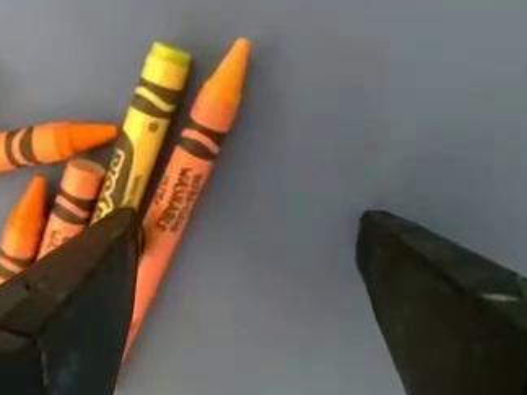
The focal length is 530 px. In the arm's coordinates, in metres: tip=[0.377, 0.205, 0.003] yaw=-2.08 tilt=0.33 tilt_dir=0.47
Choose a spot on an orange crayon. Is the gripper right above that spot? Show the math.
Orange crayon: pixel (194, 163)
Where the gripper would land: (257, 233)
Offset right in the image ≈ -0.011 m
Offset up in the image ≈ 0.016 m
Image right, in the arm's axes = (cos(yaw), sin(yaw)) = (cos(-2.08), sin(-2.08)) = (-0.487, -0.873)
Image up, in the arm's axes = (-sin(yaw), cos(yaw)) = (0.873, -0.487)
Move = offset right · image right + offset up · image up = -0.011 · (-0.487, -0.873) + 0.016 · (0.873, -0.487) = (0.019, 0.002) m
Goal = tip + move = (0.377, 0.205) + (0.019, 0.002) = (0.396, 0.207) m
Length of the move = √(0.019² + 0.002²) = 0.019 m
Lined up (within 0.02 m)? 0.019 < 0.02, so yes
